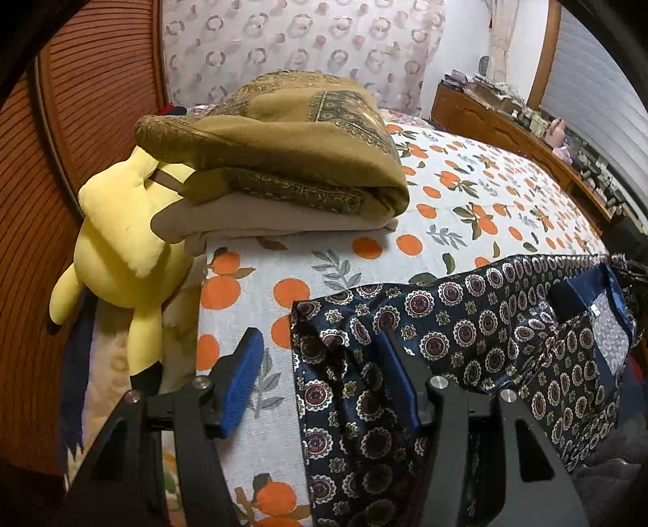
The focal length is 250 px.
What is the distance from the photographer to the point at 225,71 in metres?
1.35

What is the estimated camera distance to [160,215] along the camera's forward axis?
0.530 ft

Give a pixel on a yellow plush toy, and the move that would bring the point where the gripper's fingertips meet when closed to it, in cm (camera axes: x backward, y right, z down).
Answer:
[122,235], offset (-12.1, -26.5, -8.0)

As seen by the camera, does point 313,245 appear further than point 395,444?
Yes

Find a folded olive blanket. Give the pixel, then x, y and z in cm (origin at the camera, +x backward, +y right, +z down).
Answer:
[284, 142], at (-12.7, -2.1, -7.2)

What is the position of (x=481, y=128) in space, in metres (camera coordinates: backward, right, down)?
(-1.345, 1.192, -1.046)

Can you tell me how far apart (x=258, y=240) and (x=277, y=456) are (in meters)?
0.13

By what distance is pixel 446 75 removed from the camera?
5.022 feet

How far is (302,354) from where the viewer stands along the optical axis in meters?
0.12

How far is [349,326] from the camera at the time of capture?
0.11 m

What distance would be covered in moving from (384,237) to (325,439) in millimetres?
138

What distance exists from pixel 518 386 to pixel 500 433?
0.262ft

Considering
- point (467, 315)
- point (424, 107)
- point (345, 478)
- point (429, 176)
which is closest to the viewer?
point (345, 478)

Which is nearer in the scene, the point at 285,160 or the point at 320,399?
the point at 320,399

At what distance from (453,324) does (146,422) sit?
13.7cm

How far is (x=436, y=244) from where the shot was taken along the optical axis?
0.18 meters

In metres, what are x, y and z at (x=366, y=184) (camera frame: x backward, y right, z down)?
(-0.144, 0.027, -0.051)

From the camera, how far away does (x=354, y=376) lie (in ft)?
0.35

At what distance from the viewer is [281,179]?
0.463 feet

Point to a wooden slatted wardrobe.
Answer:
(81, 122)
